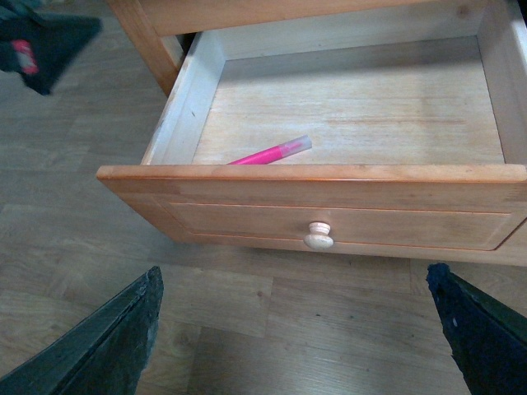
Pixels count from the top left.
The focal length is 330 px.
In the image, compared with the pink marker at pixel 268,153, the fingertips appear lower.
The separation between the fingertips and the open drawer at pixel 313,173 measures 0.132 meters.
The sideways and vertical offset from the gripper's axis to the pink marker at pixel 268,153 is 0.003 meters to the left and 0.067 meters down.
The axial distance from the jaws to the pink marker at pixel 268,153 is 0.267 meters.
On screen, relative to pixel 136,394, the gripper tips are higher.
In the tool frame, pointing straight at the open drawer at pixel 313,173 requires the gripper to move down.
